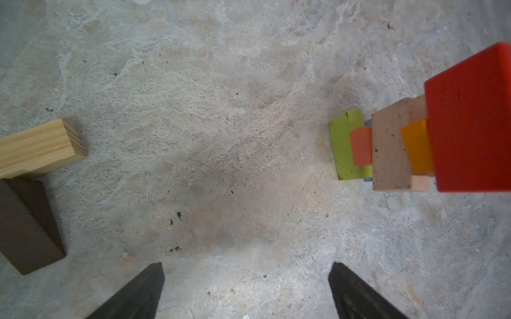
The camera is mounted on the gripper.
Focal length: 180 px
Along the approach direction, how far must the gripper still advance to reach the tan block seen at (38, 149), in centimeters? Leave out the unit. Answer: 6.6
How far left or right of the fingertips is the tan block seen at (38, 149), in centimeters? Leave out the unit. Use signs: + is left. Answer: 15.3
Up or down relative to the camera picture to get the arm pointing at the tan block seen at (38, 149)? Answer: up
